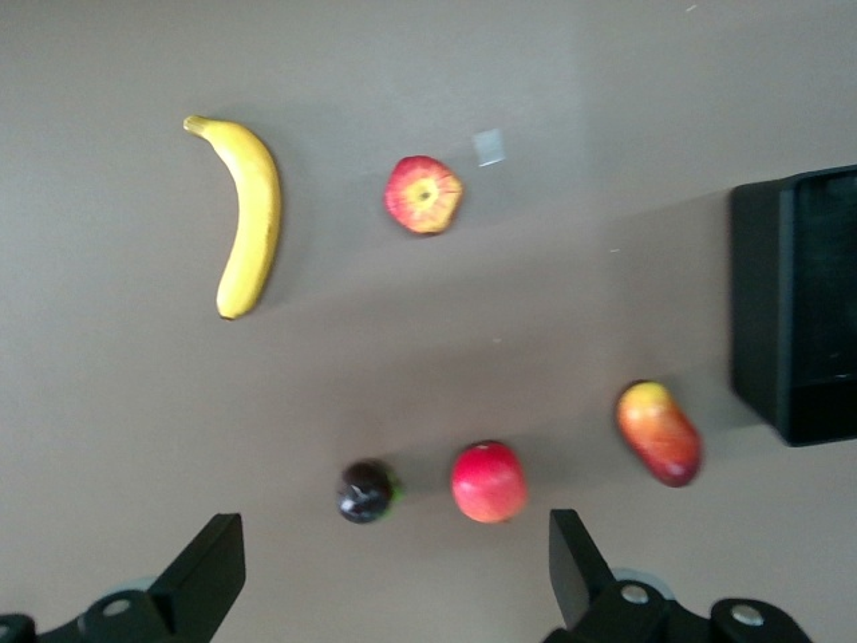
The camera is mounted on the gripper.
claw tip to the banana at pixel x=245, y=154 distance	410 mm
vertical error from the tool axis to the red-and-yellow apple at pixel x=423, y=190, wrist view	154 mm up
remaining gripper advance to the red-and-yellow apple at pixel x=423, y=190	296 mm
